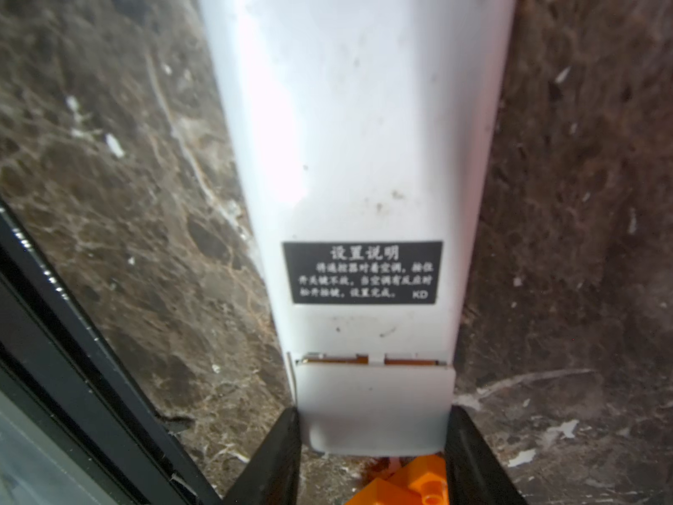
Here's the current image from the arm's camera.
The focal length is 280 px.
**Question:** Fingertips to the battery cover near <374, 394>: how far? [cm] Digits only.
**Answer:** 1.6

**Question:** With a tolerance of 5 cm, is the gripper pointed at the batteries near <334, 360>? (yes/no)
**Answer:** Yes.

